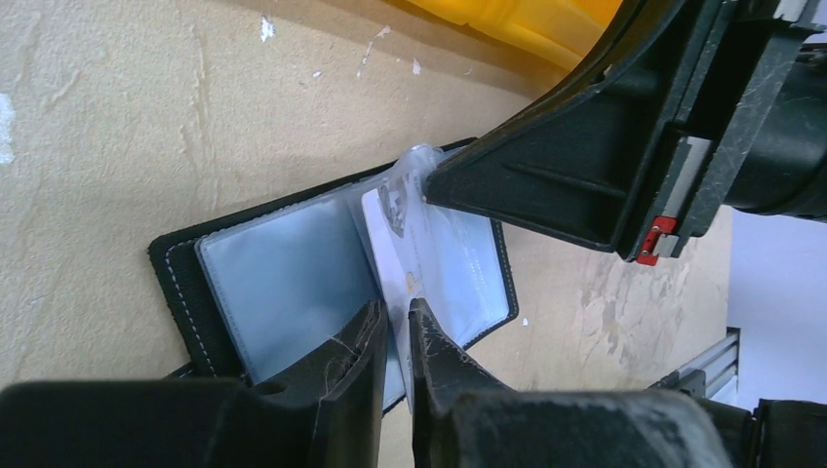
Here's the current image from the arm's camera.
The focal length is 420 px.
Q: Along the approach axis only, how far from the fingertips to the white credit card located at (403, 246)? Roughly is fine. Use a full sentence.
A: Along the gripper's pointing direction, the white credit card located at (403, 246) lies ahead of the fingertips by 3 centimetres.
